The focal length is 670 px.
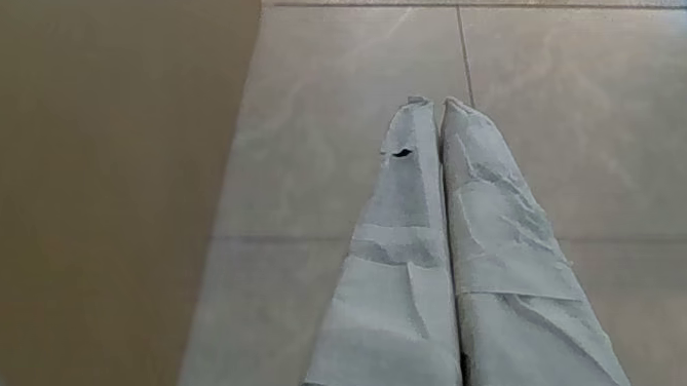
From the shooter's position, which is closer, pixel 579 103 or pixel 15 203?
pixel 15 203

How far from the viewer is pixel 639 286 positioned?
88.6 cm

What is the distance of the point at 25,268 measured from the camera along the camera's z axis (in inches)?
17.70

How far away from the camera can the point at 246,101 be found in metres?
1.17

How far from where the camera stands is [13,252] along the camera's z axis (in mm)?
434

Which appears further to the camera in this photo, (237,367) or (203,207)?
(203,207)

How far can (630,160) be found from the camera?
3.443 feet

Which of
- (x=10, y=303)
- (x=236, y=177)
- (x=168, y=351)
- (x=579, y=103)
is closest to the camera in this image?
(x=10, y=303)

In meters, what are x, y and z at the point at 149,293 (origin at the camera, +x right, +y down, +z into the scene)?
(-0.199, 0.102, 0.700)

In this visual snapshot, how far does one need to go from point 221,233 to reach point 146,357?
300 mm

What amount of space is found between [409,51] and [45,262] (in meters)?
0.91

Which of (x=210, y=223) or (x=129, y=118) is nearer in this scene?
(x=129, y=118)

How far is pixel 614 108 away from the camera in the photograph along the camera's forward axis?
1.14m

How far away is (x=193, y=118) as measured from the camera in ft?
2.79

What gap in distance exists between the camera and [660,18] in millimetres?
1325

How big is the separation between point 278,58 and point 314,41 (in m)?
0.09

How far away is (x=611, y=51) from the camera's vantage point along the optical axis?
125.0 cm

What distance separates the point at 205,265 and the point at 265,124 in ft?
0.97

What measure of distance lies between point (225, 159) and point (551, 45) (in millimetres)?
670

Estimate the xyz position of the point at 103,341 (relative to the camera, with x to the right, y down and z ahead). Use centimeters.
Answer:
(-20.4, 12.5, 58.2)

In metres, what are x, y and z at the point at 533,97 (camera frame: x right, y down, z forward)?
(0.337, -0.171, 1.163)

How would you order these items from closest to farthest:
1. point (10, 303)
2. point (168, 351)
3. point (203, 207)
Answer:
1. point (10, 303)
2. point (168, 351)
3. point (203, 207)

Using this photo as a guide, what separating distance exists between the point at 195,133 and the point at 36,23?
0.41 m
